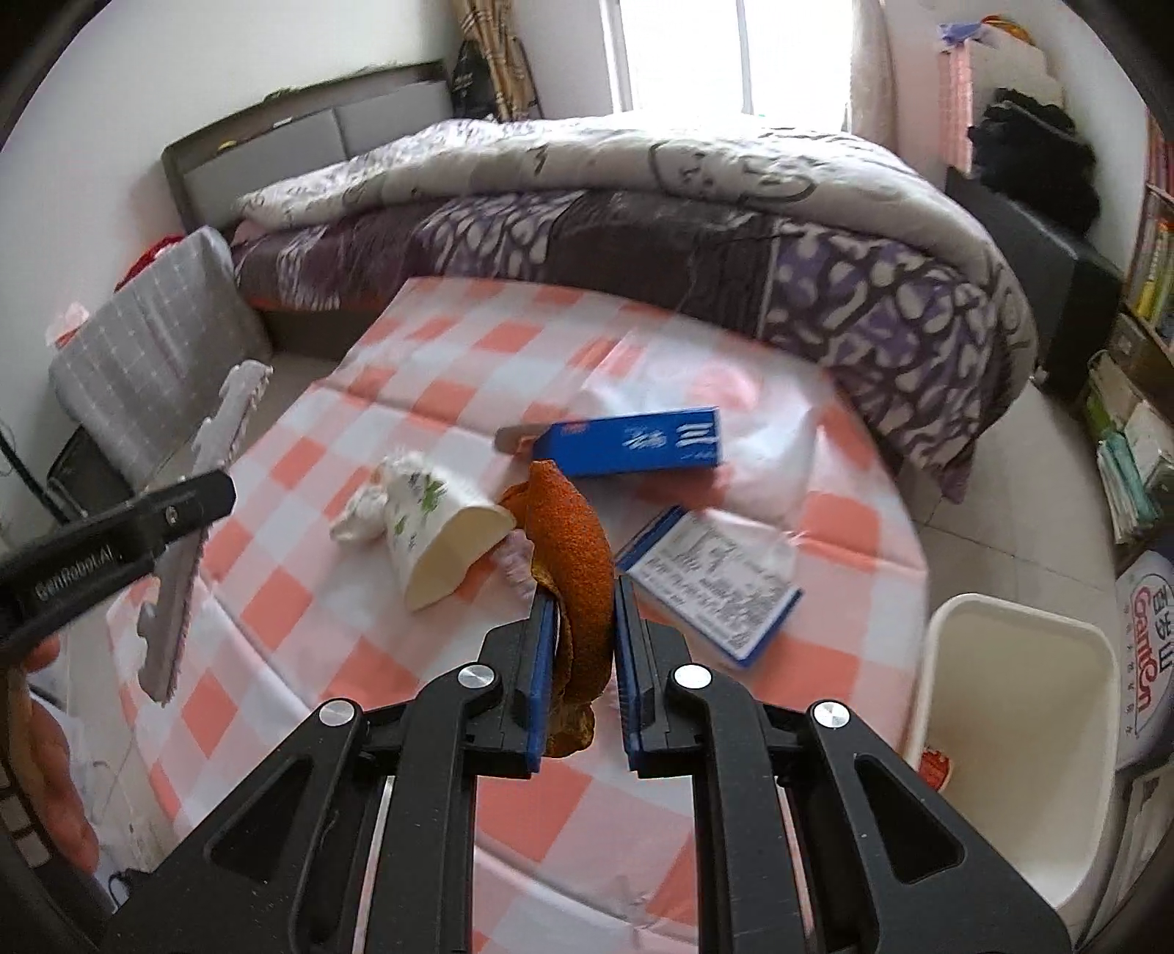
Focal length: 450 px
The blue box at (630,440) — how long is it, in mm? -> Looks like 120 millimeters.
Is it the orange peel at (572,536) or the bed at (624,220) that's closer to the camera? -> Should be the orange peel.
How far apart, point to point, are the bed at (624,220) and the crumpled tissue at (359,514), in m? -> They're about 0.416 meters apart.
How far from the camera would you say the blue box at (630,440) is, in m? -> It's about 0.271 meters away.
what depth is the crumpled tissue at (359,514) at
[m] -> Depth: 0.290 meters.
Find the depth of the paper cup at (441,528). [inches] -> Estimated at 9.5 inches.
